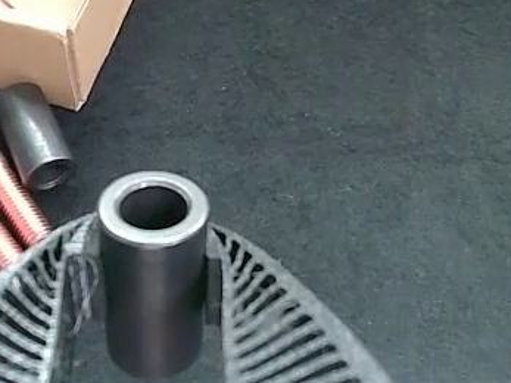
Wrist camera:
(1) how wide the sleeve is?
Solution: 1.9 cm.
